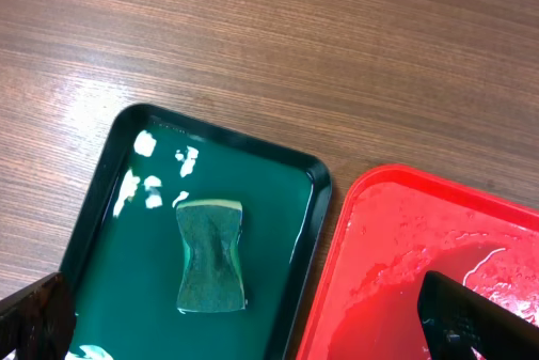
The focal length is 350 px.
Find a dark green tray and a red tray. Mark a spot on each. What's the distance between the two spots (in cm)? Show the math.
Dark green tray: at (122, 264), depth ≈ 30.4 cm
Red tray: at (421, 224), depth ≈ 31.7 cm
Difference in the image plane ≈ 27.2 cm
Depth difference = 31.7 − 30.4 = 1.3 cm
Straight-line distance = √(difference in the image plane² + depth difference²) = √(27.2² + 1.3²) = 27.2 cm
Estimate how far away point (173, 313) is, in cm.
29.9
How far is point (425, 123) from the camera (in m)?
0.334
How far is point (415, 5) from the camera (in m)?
0.351
